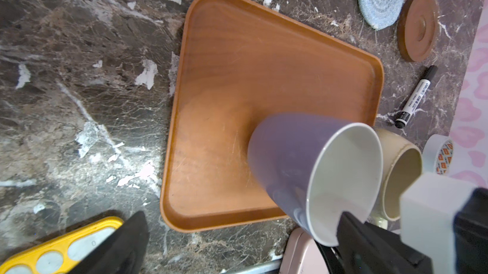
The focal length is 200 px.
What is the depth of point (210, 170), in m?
0.21
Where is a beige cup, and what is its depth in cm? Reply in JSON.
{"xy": [401, 172], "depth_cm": 25.0}
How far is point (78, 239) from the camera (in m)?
0.16
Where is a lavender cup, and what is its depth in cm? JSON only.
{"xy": [296, 166], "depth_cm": 13.9}
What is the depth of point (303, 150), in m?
0.14
